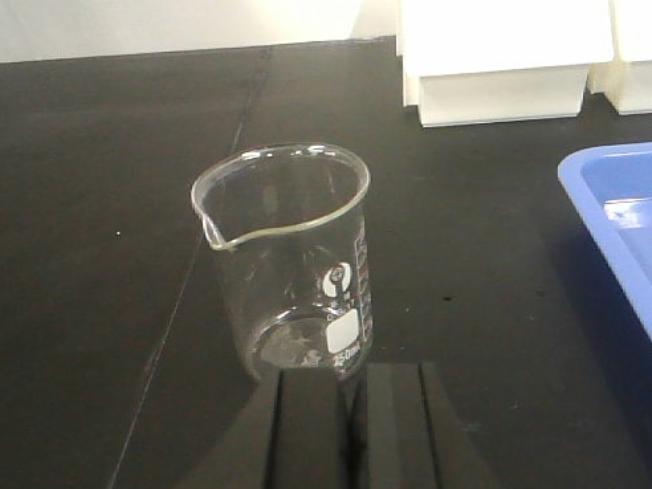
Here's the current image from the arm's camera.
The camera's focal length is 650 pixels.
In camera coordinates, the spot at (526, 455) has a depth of 0.272 m.
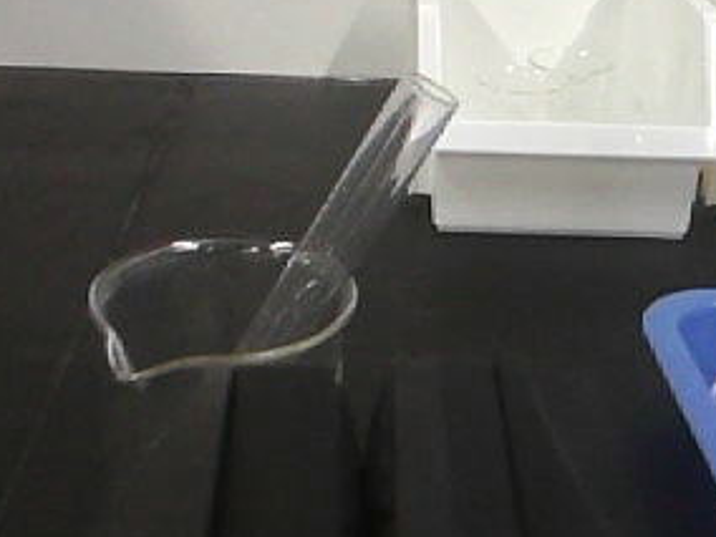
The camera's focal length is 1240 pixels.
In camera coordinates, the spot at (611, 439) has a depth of 0.476 m.
